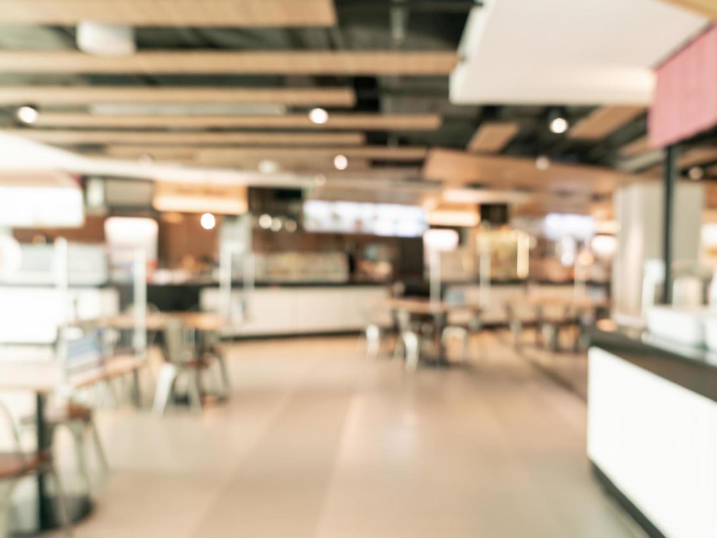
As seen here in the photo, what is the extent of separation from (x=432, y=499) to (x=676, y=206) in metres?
8.78

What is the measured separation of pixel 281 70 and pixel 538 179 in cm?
678

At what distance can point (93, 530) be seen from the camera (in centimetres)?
356

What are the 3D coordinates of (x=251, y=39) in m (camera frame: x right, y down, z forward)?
(-0.91, -1.97, 5.35)

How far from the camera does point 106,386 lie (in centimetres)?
664

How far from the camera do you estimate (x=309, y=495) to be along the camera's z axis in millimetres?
4007

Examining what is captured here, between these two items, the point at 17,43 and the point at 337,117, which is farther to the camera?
the point at 337,117

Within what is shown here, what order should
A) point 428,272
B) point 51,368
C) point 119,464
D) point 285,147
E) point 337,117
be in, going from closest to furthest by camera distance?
point 51,368 → point 119,464 → point 337,117 → point 285,147 → point 428,272

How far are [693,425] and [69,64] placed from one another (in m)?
5.63

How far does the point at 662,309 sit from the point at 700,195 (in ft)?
26.4

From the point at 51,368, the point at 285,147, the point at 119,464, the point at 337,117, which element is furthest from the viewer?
the point at 285,147

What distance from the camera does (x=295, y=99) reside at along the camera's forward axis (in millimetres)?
6190

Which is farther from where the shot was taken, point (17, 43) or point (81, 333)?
point (17, 43)

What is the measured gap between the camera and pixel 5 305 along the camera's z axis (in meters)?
8.75

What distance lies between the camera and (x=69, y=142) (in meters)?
9.45

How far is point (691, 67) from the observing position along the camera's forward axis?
4510 mm

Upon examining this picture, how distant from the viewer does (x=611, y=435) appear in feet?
12.7

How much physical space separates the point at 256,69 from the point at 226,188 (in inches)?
299

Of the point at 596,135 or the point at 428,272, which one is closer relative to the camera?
the point at 596,135

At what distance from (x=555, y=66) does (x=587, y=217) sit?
12.4 metres

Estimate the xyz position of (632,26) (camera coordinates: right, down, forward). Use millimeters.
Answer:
(1989, -1756, 4346)

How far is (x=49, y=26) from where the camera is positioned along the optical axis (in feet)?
17.6

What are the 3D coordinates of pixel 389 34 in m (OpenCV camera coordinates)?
(0.27, -1.96, 5.14)
